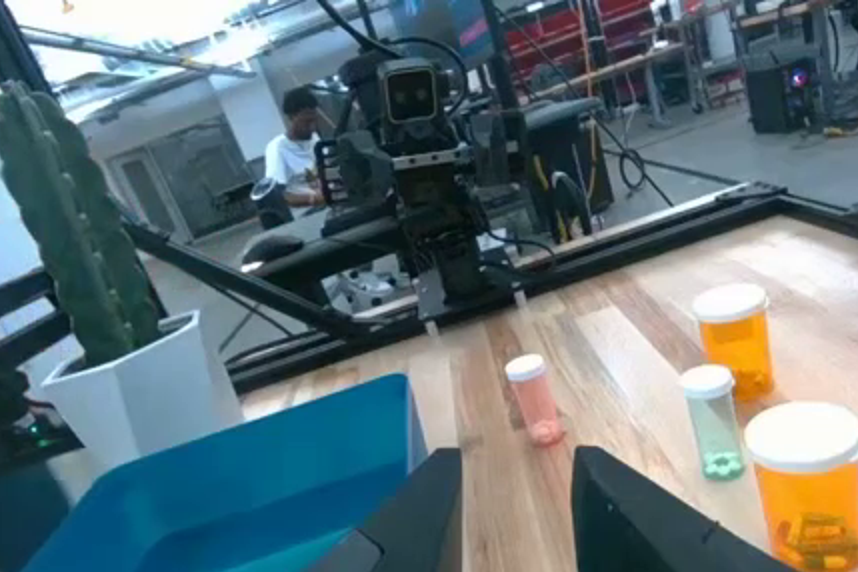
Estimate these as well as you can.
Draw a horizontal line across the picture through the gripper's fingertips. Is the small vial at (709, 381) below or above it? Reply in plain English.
The small vial at (709, 381) appears above the gripper's fingertips in the picture.

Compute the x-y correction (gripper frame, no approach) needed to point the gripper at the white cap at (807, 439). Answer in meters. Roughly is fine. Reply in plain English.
Aligning the claw with the white cap at (807, 439) in the tool frame takes 0.14 m right and 0.07 m down.

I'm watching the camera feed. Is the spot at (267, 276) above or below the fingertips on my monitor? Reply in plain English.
The spot at (267, 276) appears above the fingertips in the photo.

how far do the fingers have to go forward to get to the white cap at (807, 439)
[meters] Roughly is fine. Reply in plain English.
0.15 m in the pointing direction.

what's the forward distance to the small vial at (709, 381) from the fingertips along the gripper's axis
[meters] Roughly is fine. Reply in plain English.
That'd be 0.23 m.

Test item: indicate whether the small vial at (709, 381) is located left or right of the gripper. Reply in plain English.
The answer is right.

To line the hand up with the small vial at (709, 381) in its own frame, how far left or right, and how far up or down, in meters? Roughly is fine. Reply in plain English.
Move the gripper 0.13 m right and 0.07 m down.

